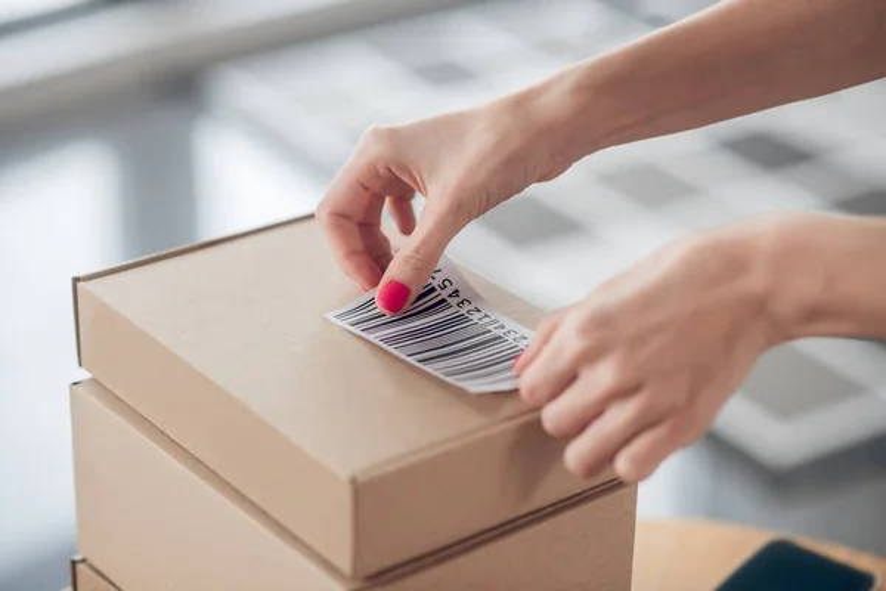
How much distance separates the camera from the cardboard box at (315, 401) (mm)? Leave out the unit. 1019
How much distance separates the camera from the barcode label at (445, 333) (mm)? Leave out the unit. 1090
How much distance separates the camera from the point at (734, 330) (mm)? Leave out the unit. 991
